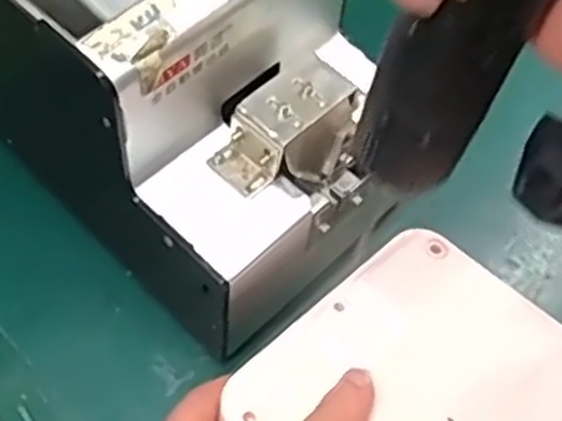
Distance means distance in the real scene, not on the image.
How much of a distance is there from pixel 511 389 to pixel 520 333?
26 mm

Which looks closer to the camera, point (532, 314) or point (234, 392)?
point (234, 392)

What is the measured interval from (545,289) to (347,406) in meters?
0.146

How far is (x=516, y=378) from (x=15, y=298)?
220 millimetres

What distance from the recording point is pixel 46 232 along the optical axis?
0.387 m

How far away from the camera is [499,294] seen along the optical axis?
0.340 meters

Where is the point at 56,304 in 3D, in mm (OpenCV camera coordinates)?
(-105, 44, 372)

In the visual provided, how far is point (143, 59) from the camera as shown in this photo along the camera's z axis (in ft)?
0.874

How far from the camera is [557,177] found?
9.70 inches

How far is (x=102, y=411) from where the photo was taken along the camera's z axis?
0.350 metres

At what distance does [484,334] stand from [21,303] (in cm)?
20.5

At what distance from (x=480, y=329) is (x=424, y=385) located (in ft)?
0.122

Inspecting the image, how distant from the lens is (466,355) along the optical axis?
321mm

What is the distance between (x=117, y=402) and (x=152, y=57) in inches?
6.38

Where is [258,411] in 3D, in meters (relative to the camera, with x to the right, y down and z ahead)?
(-0.009, 0.072, 0.295)

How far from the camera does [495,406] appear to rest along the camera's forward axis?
30.9cm

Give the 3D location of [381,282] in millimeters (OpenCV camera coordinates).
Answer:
(40, 29, 335)

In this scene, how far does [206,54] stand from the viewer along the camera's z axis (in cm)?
29.1

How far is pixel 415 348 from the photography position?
0.319 m
